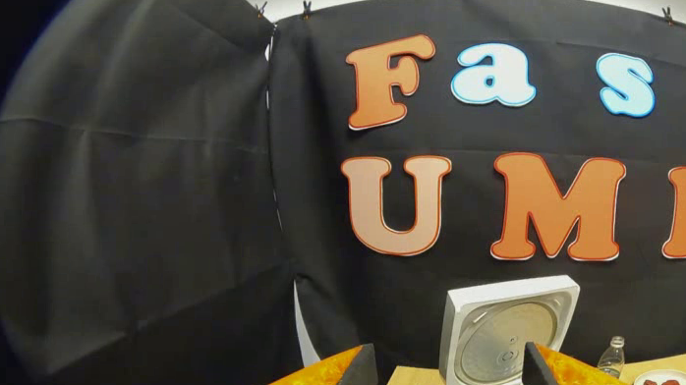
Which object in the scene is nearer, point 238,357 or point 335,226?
point 238,357

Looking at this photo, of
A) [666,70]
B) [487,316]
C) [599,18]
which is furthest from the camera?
[599,18]

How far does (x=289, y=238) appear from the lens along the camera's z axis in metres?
0.977

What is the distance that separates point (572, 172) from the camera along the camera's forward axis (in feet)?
1.988

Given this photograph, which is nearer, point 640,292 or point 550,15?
point 640,292

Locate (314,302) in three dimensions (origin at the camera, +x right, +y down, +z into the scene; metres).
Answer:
(-0.109, 0.394, 0.970)

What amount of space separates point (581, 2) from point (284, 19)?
3.189 ft

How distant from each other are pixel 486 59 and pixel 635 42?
464 mm

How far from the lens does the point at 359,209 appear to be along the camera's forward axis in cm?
87.4

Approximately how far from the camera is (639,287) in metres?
0.502

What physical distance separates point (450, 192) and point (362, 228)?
273 mm

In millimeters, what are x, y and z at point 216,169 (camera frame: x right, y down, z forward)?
(-328, -71, 759)

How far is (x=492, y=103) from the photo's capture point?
0.704 metres

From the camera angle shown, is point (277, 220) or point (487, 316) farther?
point (277, 220)

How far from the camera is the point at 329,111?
906 millimetres

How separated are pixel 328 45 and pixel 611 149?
2.887ft

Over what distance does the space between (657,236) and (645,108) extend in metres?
0.400

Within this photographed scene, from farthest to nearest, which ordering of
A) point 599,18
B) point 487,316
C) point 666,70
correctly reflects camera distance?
point 599,18
point 666,70
point 487,316

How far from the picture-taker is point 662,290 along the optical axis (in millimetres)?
466

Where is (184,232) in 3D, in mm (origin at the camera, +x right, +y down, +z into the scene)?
(-362, 85, 633)

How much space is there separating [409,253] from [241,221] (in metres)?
0.466

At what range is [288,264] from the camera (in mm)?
979

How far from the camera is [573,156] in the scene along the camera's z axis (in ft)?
1.977
